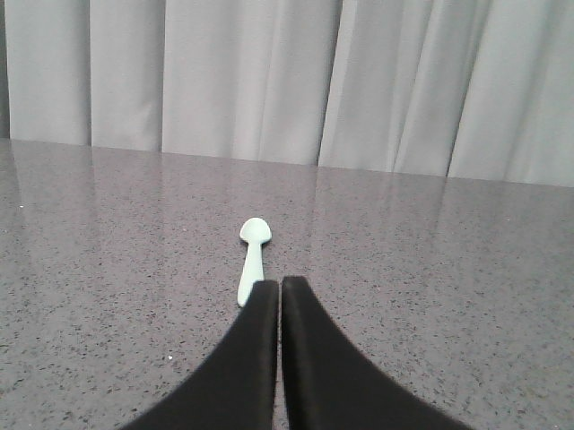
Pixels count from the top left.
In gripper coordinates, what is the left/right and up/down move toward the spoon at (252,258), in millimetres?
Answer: To line the gripper up with the spoon at (252,258) in its own frame, it should move 18 mm to the left and 130 mm down.
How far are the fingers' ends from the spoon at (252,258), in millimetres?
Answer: Measured from the fingertips, the spoon at (252,258) is 288 mm away.
